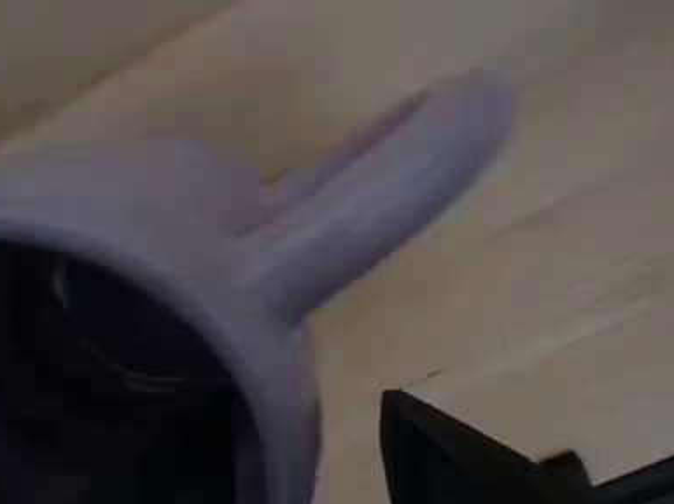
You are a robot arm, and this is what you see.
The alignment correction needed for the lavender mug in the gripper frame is 0.023 m to the left and 0.037 m up.
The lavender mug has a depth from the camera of 0.082 m.
